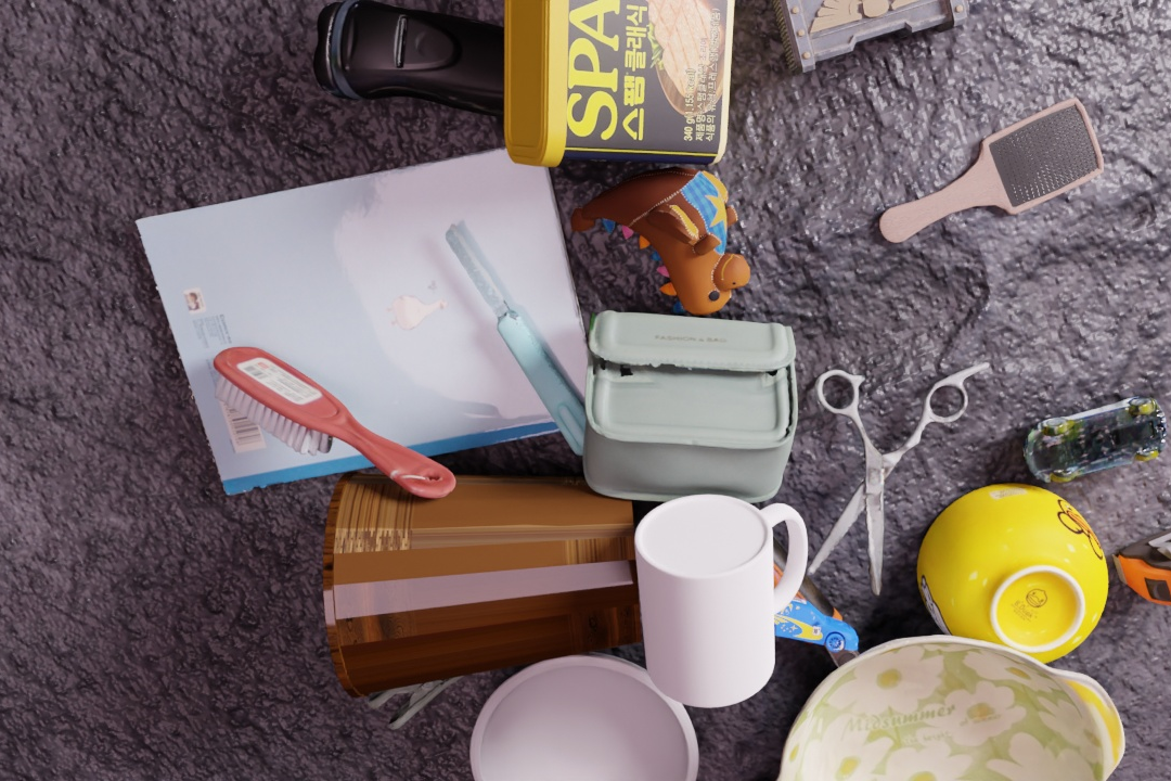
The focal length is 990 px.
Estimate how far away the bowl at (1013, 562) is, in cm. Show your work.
Edges: (917, 572), (1109, 572)
Real span across the view: about 12.1 cm
Span in pixels = 1109 - 917 = 192 px
Depth = focal length * real span / span in pixels = 990 * 12.1 / 192 = 62.4 cm
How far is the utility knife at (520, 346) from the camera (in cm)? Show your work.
Edges: (453, 224), (585, 438)
Real span across the view: about 15.3 cm
Span in pixels = sqrt((585 - 453)^2 + (438 - 224)^2) = 251 px
Depth = focal length * real span / span in pixels = 990 * 15.3 / 251 = 60.3 cm
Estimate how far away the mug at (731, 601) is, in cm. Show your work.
Edges: (717, 494), (717, 708)
Real span across the view: about 12.0 cm
Span in pixels = 708 - 494 = 214 px
Depth = focal length * real span / span in pixels = 990 * 12.0 / 214 = 55.5 cm
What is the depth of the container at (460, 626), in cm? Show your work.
Edges: (323, 584), (636, 586)
Real span across the view: about 18.9 cm
Span in pixels = sqrt((636 - 323)^2 + (586 - 584)^2) = 313 px
Depth = focal length * real span / span in pixels = 990 * 18.9 / 313 = 59.8 cm
